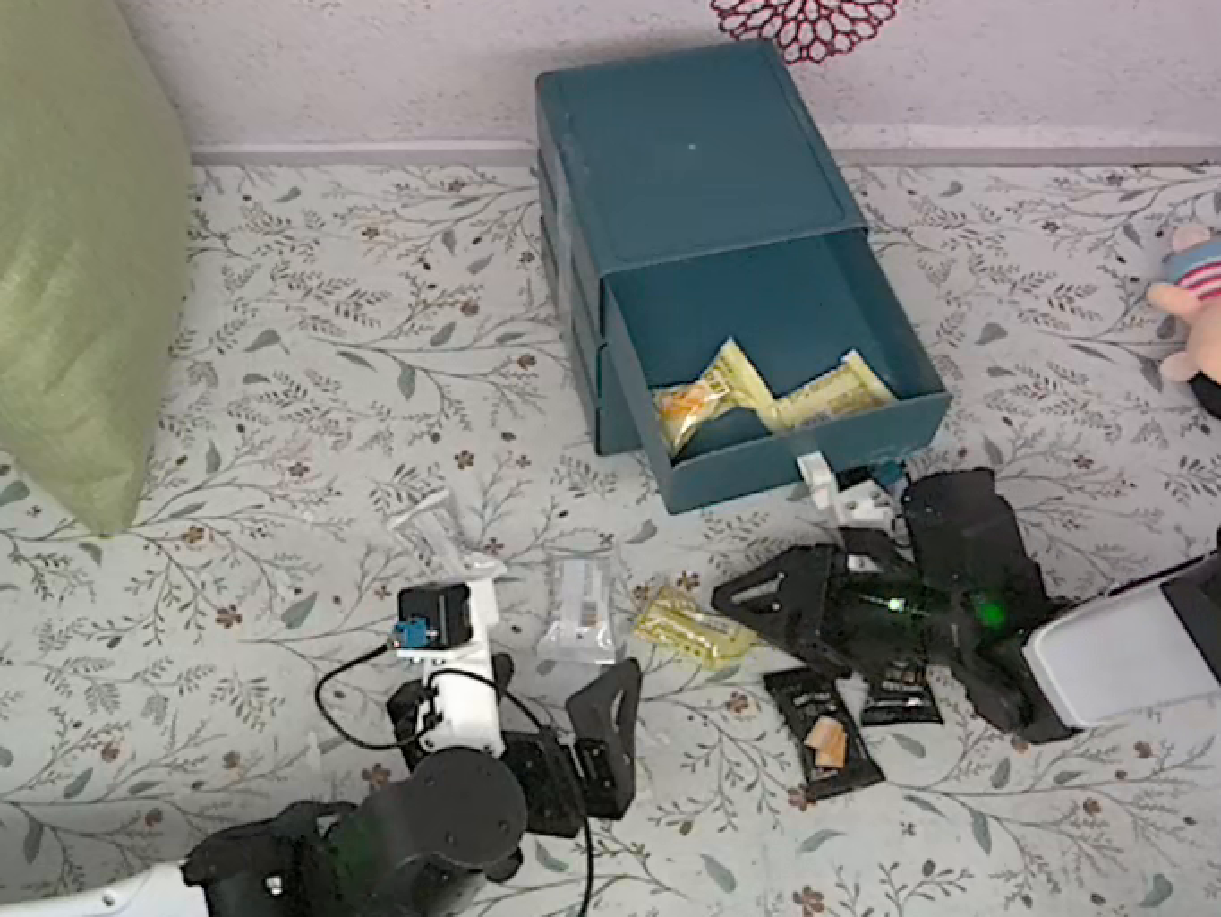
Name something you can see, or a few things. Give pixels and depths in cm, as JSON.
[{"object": "green pillow", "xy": [22, 237], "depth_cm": 86.5}]
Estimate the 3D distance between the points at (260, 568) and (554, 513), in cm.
22.0
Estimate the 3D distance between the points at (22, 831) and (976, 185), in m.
0.933
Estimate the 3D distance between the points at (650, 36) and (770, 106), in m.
0.253
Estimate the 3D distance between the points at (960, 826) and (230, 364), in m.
0.651
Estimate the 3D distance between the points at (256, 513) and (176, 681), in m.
0.139
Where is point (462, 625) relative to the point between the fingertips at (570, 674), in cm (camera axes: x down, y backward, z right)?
-5.4, 9.8, -5.5
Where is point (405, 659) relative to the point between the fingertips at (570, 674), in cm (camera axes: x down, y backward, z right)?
-3.7, 10.2, -8.5
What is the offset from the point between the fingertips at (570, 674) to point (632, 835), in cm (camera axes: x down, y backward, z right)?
12.1, -5.9, 4.0
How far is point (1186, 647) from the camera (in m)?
0.556
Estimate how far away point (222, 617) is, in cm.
95.4
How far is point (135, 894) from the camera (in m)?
0.563
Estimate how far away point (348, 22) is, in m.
1.172
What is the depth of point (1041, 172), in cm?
124.1
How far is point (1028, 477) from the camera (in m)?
1.028
